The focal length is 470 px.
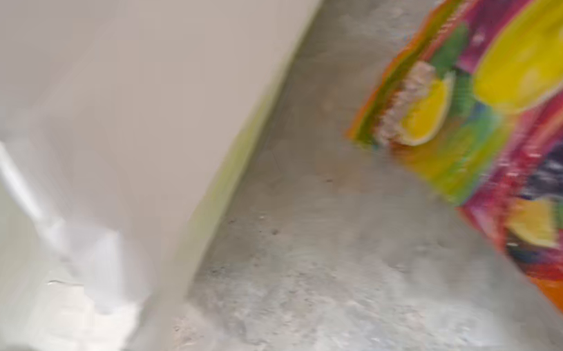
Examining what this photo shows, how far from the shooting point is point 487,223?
0.606ft

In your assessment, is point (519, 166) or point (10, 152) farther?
point (519, 166)

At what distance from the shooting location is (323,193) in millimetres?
247

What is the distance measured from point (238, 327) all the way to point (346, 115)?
122 mm

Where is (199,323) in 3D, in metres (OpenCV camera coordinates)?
(-0.050, 0.082, 0.267)

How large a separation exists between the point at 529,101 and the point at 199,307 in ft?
0.63

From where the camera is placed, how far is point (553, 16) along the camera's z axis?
0.18 metres

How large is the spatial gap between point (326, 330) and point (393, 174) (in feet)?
0.26

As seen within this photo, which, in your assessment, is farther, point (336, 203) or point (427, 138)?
point (336, 203)

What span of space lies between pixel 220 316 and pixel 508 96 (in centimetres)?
17.5

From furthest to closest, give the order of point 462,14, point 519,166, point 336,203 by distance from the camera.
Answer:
point 336,203 > point 462,14 > point 519,166

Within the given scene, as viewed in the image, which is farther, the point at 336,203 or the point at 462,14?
the point at 336,203

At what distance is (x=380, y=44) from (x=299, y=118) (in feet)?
0.18

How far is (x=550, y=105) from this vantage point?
174mm

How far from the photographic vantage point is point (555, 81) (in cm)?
17.4

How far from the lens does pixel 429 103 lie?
0.651ft

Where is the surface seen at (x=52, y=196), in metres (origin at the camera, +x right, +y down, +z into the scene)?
(-0.044, 0.004, 0.084)

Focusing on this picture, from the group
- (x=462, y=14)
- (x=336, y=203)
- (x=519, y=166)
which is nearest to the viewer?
(x=519, y=166)

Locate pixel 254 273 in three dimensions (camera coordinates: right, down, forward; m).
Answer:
(-0.017, 0.052, 0.257)

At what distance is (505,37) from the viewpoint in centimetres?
18.5

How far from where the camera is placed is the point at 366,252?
229 millimetres

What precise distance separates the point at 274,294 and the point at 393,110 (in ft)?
0.35

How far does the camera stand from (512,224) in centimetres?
17.8
